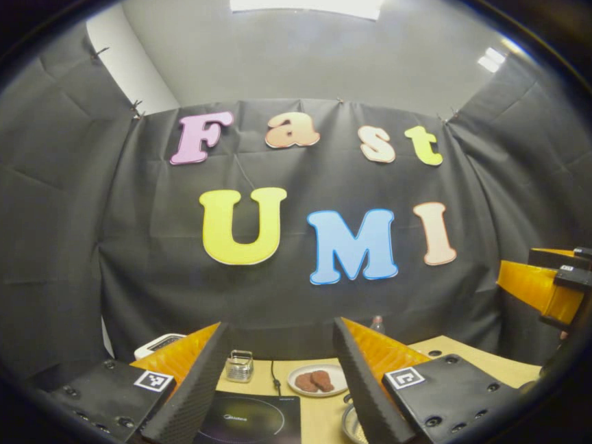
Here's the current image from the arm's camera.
Q: Where along the depth axis is the small metal container at (239, 366), counting from the camera (millimetres)? Answer in JSON.
A: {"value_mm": 558}
Q: Determine whether the spot at pixel (225, 243) is positioned at a distance of less than 2000 mm from the camera. Answer in JSON.
A: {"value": true}
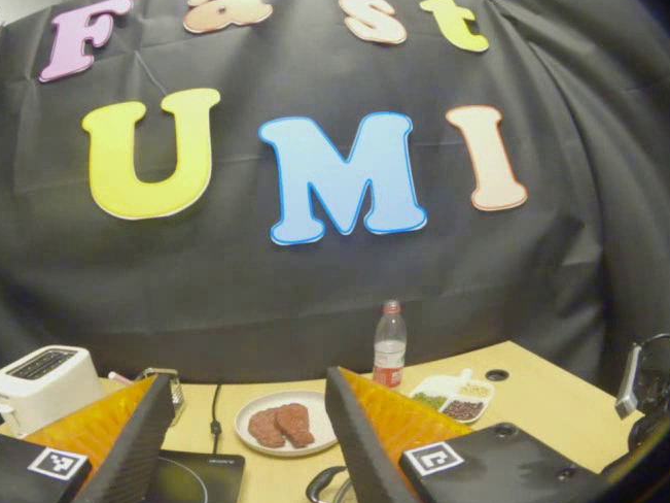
Q: Where along the depth axis is the spot at pixel (441, 164), counting from the camera (millimetres)? Answer in JSON.
A: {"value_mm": 772}
Q: Determine whether the spot at pixel (145, 209) is positioned at a distance of less than 290 mm from the camera. Answer in JSON.
A: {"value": false}
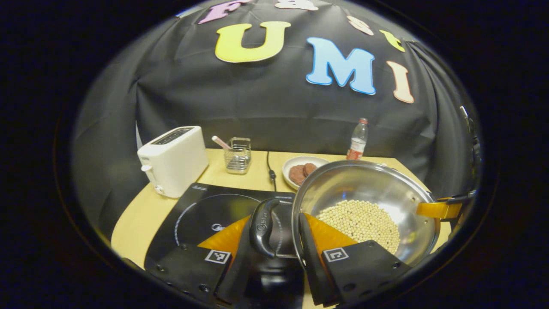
Q: Where along the depth axis is the white toaster at (173, 159), counting from the camera (millimetres)? Answer in JSON.
A: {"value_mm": 297}
Q: Determine whether the spot at pixel (286, 74) is positioned at a distance of less than 700 mm from the camera. Answer in JSON.
A: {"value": true}
